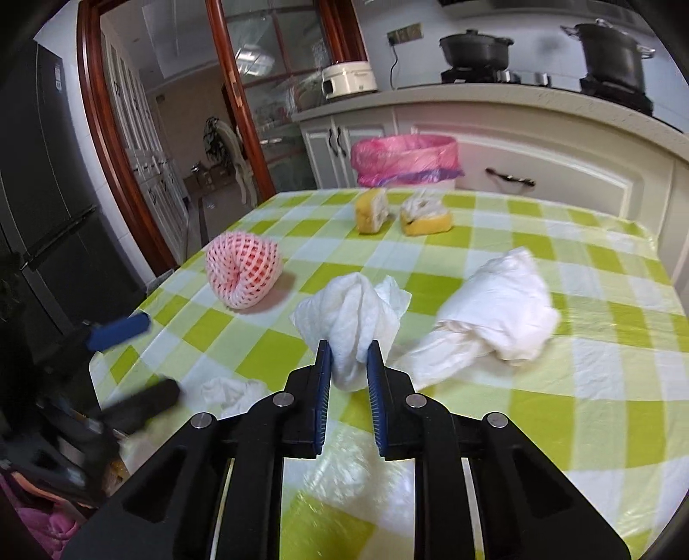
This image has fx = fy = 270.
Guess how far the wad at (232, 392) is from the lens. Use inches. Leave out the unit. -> 8
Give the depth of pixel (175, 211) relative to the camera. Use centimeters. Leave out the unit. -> 232
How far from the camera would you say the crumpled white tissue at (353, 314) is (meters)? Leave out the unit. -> 0.13
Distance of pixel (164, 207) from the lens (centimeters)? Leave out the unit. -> 181
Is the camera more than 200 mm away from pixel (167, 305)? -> yes
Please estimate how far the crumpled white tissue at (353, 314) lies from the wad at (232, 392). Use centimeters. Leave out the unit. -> 15
